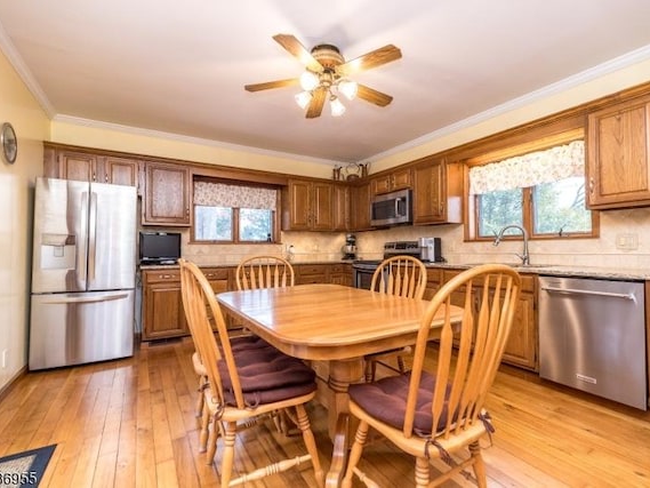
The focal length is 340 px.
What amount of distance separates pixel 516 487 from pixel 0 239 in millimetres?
3343

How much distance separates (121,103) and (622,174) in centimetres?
423

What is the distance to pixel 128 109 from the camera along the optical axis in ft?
11.3

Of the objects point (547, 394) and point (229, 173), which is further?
point (229, 173)

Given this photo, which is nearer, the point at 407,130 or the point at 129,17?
the point at 129,17

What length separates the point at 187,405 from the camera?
88.9 inches

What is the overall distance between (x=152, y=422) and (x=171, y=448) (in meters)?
0.37

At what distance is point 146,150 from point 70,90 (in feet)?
3.40

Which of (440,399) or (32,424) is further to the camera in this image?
(32,424)

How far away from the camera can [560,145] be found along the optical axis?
113 inches

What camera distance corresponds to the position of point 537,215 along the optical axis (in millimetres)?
3105

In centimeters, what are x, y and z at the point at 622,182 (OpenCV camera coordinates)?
(206, -43, 222)

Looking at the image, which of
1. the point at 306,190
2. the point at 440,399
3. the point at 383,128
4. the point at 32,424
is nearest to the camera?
the point at 440,399

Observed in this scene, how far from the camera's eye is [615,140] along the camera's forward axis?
88.9 inches

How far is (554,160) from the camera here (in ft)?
9.49

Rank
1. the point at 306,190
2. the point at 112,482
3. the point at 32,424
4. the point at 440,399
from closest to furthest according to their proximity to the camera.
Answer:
the point at 440,399, the point at 112,482, the point at 32,424, the point at 306,190

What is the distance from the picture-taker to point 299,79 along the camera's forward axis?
2.18 meters

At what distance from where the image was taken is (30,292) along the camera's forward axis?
2.96 metres

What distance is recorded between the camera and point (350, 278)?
15.7 ft

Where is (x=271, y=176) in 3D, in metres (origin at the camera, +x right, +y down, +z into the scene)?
(-0.72, -0.91, 4.57)

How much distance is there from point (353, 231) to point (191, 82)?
3058mm

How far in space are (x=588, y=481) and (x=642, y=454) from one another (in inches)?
18.0

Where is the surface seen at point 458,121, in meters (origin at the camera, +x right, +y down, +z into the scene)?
(1.50, -1.37, 3.68)
